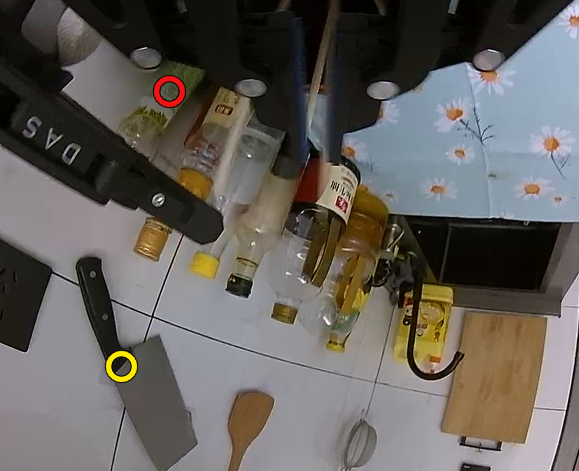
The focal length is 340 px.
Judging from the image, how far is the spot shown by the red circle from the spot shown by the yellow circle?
around 293 mm

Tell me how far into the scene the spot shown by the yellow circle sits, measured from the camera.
around 318 mm

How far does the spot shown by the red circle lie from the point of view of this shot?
around 309 mm

